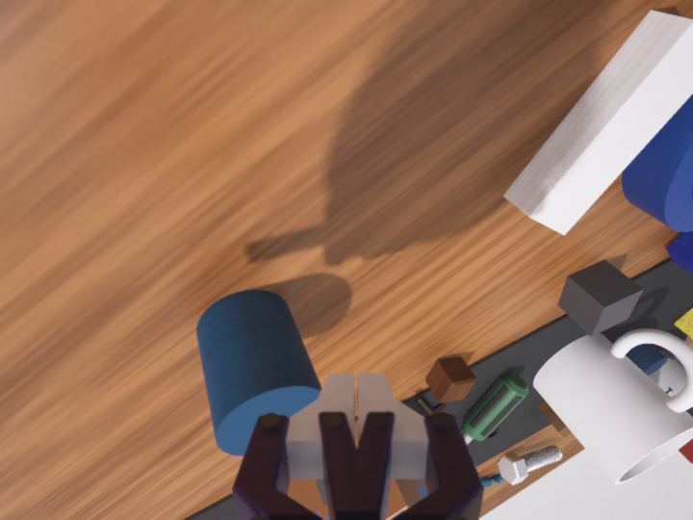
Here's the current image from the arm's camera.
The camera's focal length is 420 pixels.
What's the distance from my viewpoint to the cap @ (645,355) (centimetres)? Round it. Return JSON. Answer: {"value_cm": 32}
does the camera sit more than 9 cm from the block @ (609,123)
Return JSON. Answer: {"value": true}
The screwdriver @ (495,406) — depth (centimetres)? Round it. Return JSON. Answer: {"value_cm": 29}
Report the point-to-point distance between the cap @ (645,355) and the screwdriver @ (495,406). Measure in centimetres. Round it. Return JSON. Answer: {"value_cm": 13}
